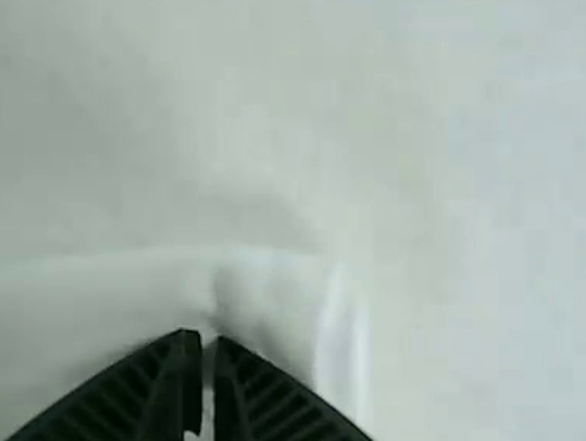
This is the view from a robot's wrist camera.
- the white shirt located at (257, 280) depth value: 13 centimeters
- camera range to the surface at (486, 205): 13 centimeters
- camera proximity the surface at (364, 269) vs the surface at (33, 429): the surface at (33, 429)
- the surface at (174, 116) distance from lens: 13 centimeters
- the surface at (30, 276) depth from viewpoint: 13 centimeters
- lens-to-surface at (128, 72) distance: 13 centimeters
